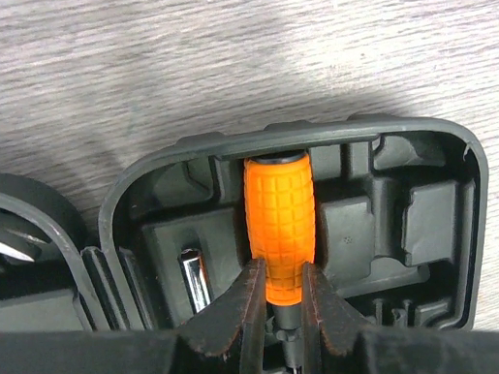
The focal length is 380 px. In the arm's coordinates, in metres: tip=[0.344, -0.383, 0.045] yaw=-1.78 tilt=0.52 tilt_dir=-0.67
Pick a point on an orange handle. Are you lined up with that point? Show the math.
Orange handle: pixel (278, 189)
Where the gripper would land: (280, 268)
Error right in the image ≈ -0.002 m
Error up in the image ≈ 0.035 m
Image right, in the arm's axes = (cos(yaw), sin(yaw)) = (cos(-1.78), sin(-1.78)) = (-0.208, -0.978)
Image up, in the arm's axes = (-sin(yaw), cos(yaw)) = (0.978, -0.208)
Move = error right · image right + error up · image up = -0.002 · (-0.208, -0.978) + 0.035 · (0.978, -0.208) = (0.035, -0.005) m
Goal = tip + move = (0.344, -0.383) + (0.035, -0.005) = (0.379, -0.388) m
Distance to move = √(0.035² + (-0.005)²) = 0.035 m
Lined up (within 0.02 m)? 0.035 ≥ 0.02, so no
